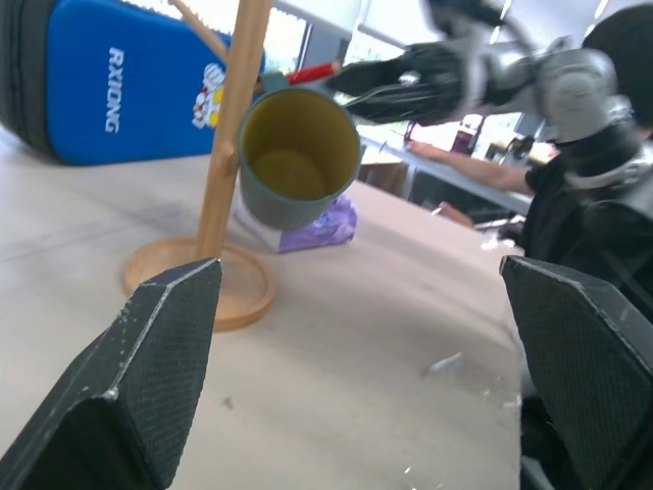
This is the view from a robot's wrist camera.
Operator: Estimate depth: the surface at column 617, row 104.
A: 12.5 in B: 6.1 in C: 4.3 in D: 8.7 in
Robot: A
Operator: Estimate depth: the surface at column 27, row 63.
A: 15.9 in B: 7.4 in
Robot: A
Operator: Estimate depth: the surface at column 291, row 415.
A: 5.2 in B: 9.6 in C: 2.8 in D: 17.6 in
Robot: B
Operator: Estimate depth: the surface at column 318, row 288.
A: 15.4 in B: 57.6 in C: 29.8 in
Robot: A
